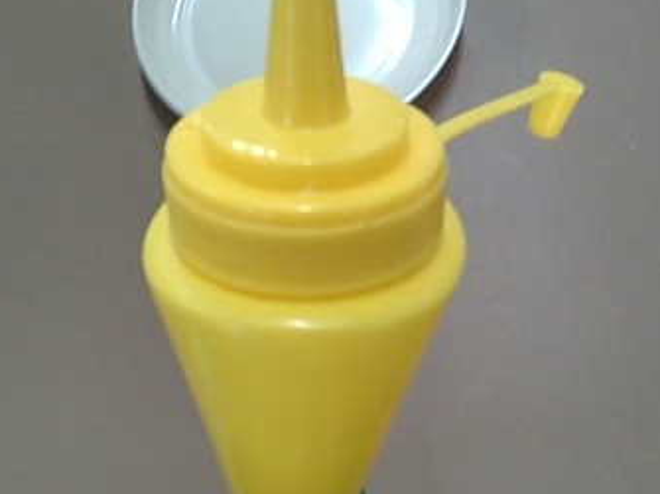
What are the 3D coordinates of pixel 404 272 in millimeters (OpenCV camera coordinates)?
(10, 3, 101)

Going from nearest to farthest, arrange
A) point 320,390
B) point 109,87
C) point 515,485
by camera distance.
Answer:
1. point 320,390
2. point 515,485
3. point 109,87

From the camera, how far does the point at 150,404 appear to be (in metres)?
0.417

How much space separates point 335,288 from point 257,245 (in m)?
0.012

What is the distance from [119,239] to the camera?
44.6 centimetres

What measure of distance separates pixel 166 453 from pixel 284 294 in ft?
1.102

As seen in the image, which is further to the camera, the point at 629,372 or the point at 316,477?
the point at 629,372

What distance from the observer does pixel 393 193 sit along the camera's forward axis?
9.6cm

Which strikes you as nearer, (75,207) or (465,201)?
(465,201)

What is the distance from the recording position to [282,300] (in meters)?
0.100

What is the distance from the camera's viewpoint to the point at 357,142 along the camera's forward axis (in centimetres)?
9.6

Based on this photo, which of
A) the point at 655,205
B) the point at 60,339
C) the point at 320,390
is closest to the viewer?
the point at 320,390

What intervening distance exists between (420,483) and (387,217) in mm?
317

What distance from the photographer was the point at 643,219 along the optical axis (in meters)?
0.407

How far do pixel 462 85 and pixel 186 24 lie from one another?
174 mm

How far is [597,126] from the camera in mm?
425

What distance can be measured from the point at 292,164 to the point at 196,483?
341mm

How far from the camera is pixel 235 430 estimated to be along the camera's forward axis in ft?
0.351

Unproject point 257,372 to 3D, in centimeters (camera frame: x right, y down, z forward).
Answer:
(-0.9, 1.6, 10.1)

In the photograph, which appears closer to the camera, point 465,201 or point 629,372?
point 629,372

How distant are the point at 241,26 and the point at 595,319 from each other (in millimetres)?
270

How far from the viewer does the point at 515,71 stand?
1.447 ft

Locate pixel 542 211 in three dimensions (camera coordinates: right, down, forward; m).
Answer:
(0.118, -0.020, 0.416)
